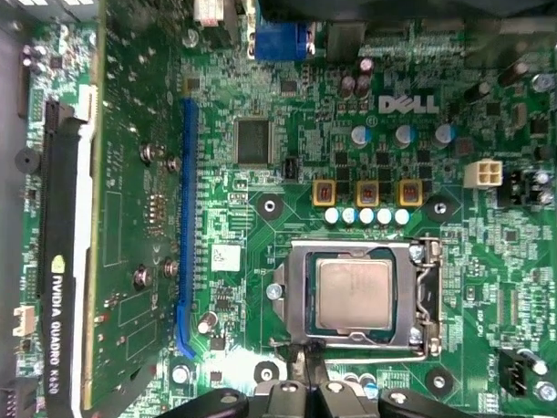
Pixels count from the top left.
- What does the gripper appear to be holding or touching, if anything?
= The gripper does not appear to be holding anything, though its tips are near the lever end of the processor socket.
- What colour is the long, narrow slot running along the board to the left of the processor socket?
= Blue
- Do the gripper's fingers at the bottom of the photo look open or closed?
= Closed, or nearly so
- How far does the camera sit from the surface at (221,117)? In centimetres, please. Just the number.
= 16.8
